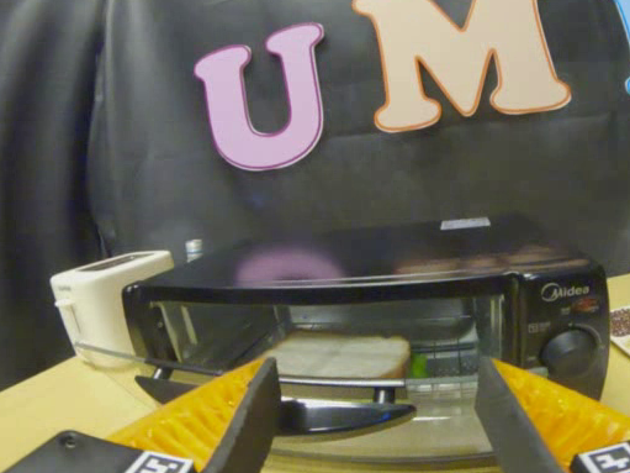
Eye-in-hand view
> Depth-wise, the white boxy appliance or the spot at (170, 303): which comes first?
Between the white boxy appliance and the spot at (170, 303), the one more in the foreground is the spot at (170, 303).
